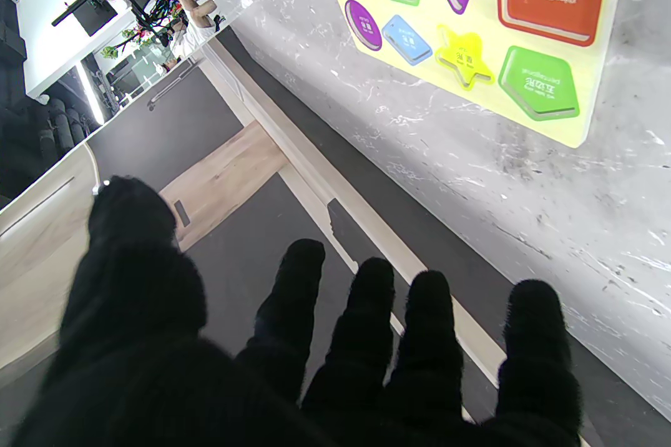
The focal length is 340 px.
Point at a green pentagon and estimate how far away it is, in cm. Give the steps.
Location: (538, 84)
Edge pixels: (498, 75), (577, 97)
Span in the image = sqrt((577 - 498)^2 + (97 - 75)^2) = 82 px
Physical span: about 4.5 cm
Depth = focal length * physical span / span in the image = 340 * 4.5 / 82 = 18.7 cm
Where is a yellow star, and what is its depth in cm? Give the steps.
Location: (464, 57)
Edge pixels: (451, 30), (472, 88)
Span in the image = sqrt((472 - 451)^2 + (88 - 30)^2) = 62 px
Physical span: about 4.3 cm
Depth = focal length * physical span / span in the image = 340 * 4.3 / 62 = 23.6 cm
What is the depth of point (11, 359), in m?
0.699
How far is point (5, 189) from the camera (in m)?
2.349
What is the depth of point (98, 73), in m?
4.015
